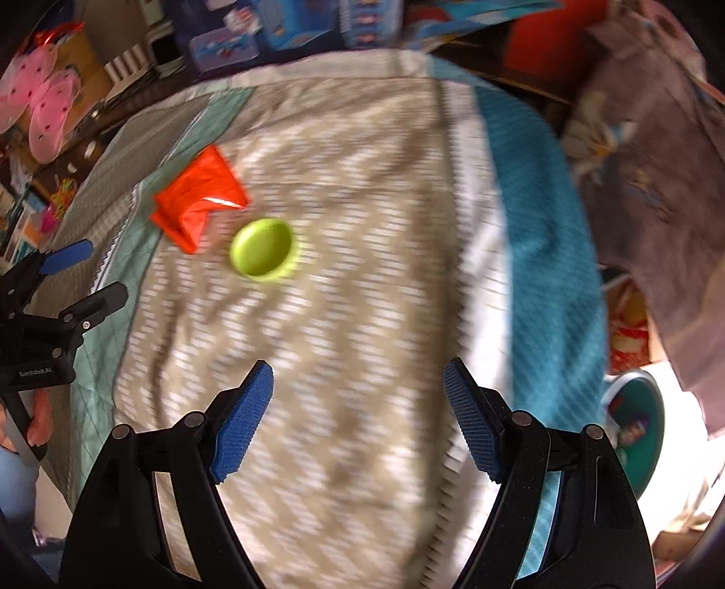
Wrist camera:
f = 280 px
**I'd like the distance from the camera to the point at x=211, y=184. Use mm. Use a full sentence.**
The z-distance from the camera to the point at x=211, y=184 is 211 mm.

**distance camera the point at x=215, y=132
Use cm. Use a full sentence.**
Looking through the camera, the point at x=215, y=132 is about 30.0 cm away.

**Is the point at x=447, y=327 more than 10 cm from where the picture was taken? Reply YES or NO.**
YES

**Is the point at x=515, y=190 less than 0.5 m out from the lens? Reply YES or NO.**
YES

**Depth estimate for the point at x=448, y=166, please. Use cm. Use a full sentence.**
The z-distance from the camera to the point at x=448, y=166 is 24.2 cm.

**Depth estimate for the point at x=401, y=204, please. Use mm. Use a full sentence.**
In this image, the depth of the point at x=401, y=204 is roughly 233 mm.

